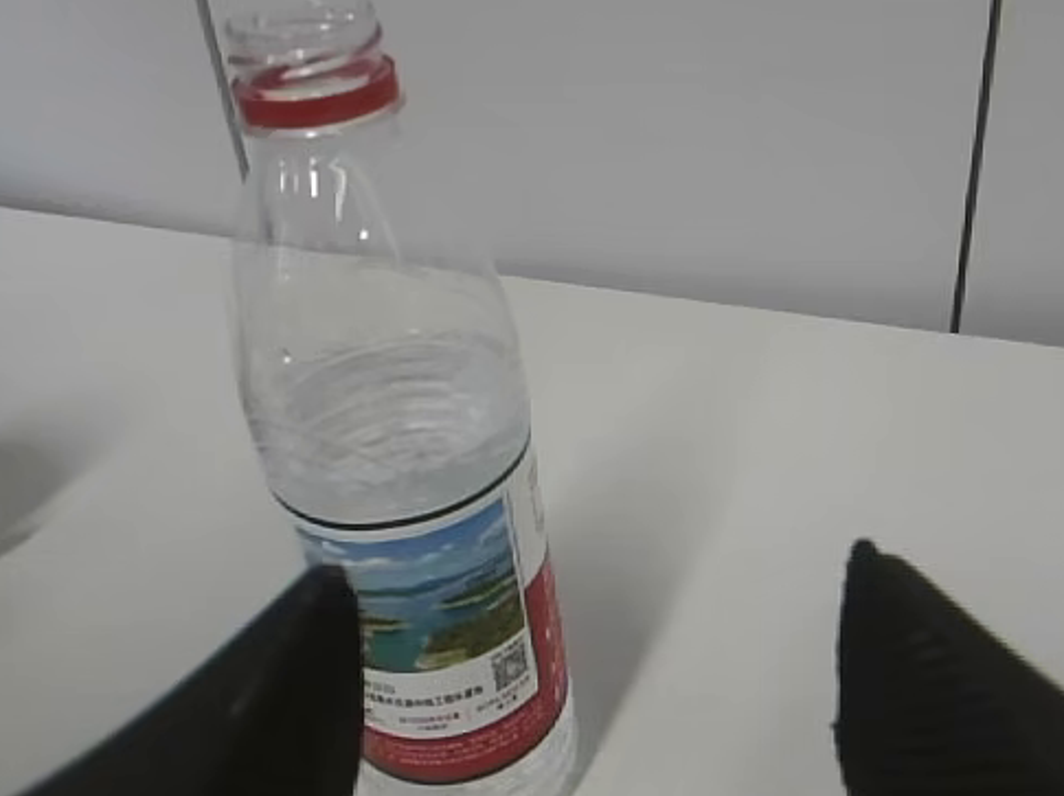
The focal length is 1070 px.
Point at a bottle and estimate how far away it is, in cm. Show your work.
Pixel: (413, 507)
Opposite edges: (258, 450), (526, 394)
Span in the image = √((526 − 258)² + (450 − 394)²) = 274 px
Physical span ≈ 5.8 cm
Distance = focal length × physical span / span in the image = 1070 × 5.8 / 274 = 22.6 cm
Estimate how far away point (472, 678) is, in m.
0.255
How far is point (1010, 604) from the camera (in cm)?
35.5
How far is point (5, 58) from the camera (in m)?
0.639
